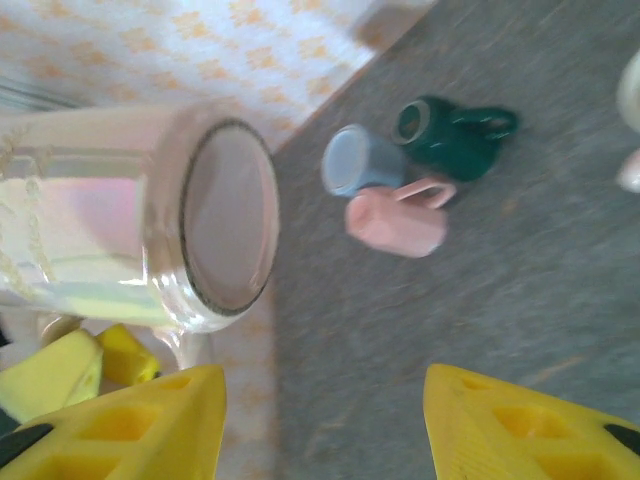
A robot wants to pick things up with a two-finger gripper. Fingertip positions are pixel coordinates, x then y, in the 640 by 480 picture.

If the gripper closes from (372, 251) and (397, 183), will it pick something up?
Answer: Yes

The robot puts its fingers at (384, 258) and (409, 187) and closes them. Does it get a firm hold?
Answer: No

